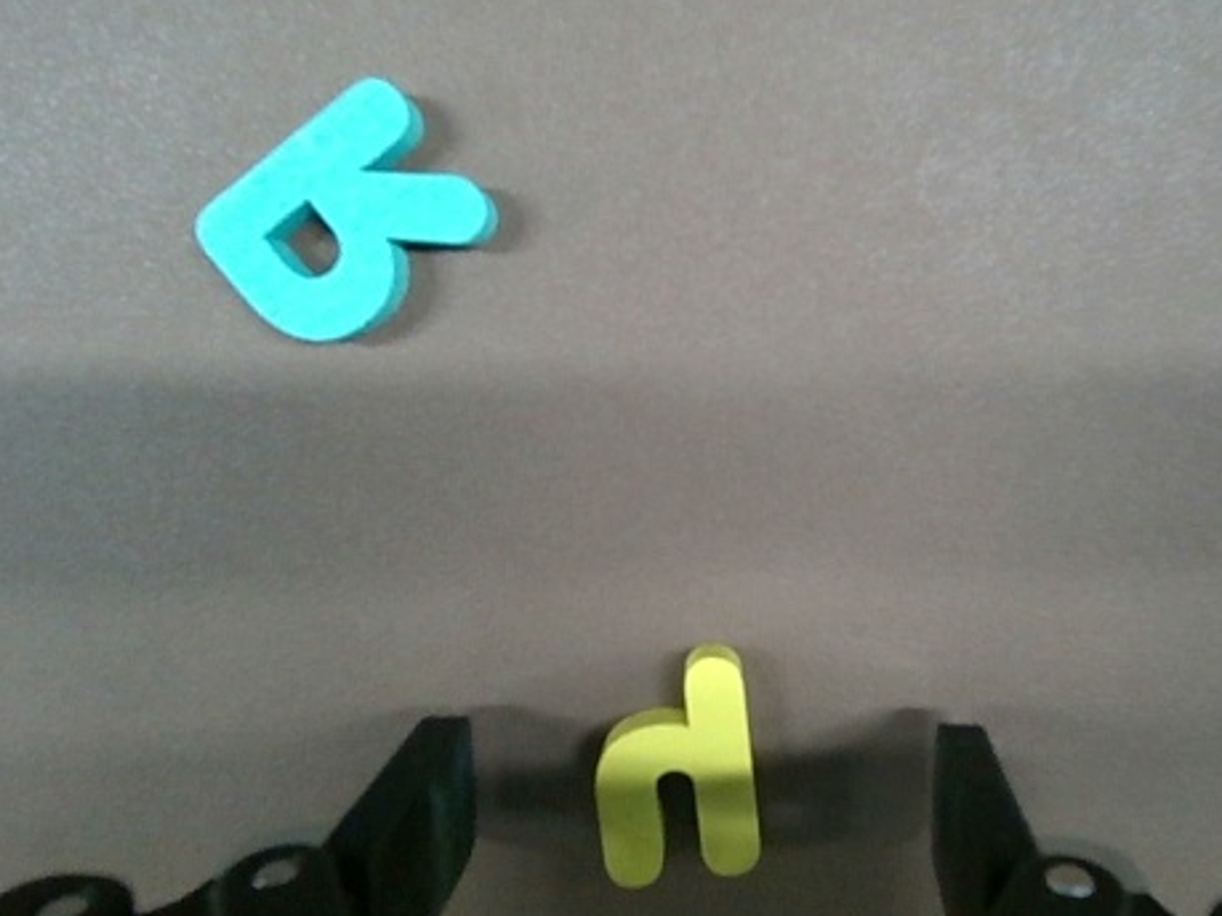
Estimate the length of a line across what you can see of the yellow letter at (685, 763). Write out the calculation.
Physical span ≈ 2.2 cm
Endpoints: (598, 774), (752, 756)
Apparent span = sqrt((752 - 598)^2 + (774 - 756)^2) = 155 px
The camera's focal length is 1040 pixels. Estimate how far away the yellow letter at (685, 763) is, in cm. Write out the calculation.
Depth = focal length * physical span / apparent span = 1040 * 2.2 / 155 = 14.8 cm
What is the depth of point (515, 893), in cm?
15.9
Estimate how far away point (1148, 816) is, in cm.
16.2
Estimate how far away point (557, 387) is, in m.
0.150
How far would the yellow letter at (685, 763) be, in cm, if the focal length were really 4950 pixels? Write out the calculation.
Depth = focal length * physical span / apparent span = 4950 * 2.2 / 155 = 70.3 cm
